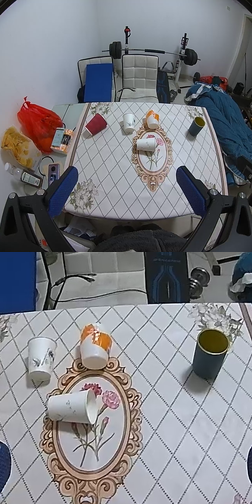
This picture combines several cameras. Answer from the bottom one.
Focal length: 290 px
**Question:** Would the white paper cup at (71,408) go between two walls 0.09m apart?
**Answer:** Yes.

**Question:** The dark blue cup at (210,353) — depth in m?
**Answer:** 0.552

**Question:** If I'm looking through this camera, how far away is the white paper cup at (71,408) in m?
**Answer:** 0.537

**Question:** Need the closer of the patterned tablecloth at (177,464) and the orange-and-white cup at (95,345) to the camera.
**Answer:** patterned tablecloth

